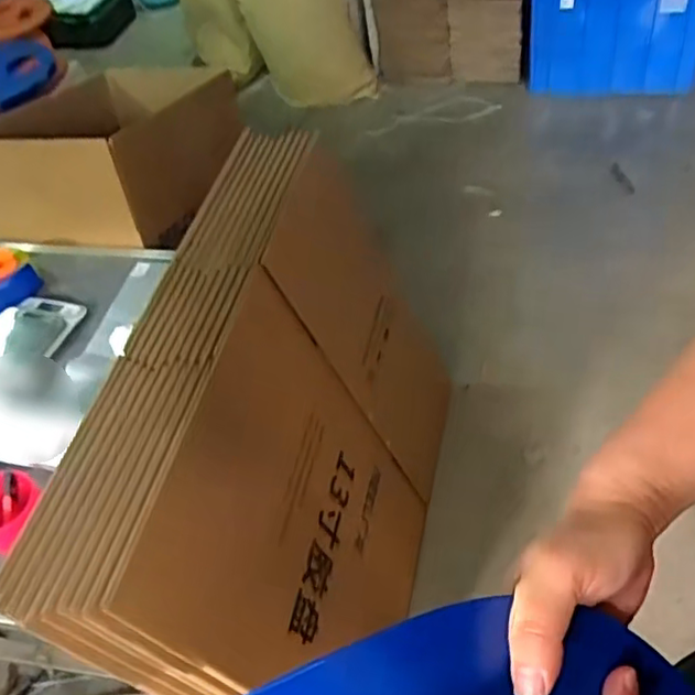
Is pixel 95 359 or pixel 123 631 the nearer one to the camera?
pixel 123 631

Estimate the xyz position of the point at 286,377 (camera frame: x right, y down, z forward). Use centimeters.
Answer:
(-8.9, 4.9, 110.3)

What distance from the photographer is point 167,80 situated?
182.7cm

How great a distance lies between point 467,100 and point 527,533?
1398mm

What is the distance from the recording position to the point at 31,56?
181.6 centimetres

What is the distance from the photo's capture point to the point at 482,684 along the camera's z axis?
0.280 m

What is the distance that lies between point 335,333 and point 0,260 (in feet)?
2.169

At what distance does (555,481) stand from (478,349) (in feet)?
1.299

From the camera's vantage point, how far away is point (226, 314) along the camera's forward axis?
3.435ft

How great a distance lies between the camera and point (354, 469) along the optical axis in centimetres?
123.6

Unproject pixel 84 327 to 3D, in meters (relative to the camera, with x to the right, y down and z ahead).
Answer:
(-0.493, -0.030, 1.428)

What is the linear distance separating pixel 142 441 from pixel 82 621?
228 mm

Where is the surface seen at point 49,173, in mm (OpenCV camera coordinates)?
(-563, -322, 1486)

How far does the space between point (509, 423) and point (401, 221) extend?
56.4 centimetres

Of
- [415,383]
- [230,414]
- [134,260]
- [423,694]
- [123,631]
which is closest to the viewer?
[423,694]

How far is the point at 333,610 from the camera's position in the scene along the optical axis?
45.37 inches

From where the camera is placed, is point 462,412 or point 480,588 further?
point 462,412

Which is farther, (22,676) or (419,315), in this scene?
(419,315)

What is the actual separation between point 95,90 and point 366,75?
105.7 cm

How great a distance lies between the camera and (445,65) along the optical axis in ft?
7.719

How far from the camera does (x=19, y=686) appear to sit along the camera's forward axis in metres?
1.327

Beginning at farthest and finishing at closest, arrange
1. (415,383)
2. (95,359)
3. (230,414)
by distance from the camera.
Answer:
(415,383), (95,359), (230,414)

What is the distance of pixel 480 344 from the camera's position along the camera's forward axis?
1696mm
